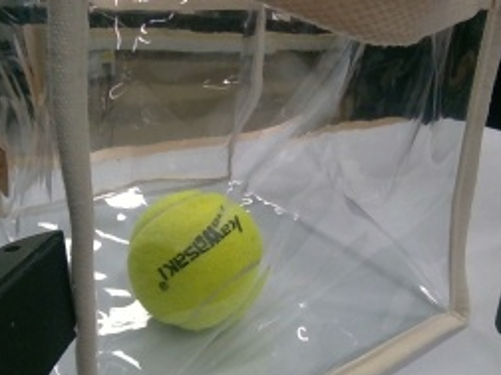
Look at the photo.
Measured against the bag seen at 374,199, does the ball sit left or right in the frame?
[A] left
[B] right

[A]

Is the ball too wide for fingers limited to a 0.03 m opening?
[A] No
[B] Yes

[B]

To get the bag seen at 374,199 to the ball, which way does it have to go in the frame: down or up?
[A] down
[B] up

[A]

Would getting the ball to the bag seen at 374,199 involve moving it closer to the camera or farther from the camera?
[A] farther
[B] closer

[A]

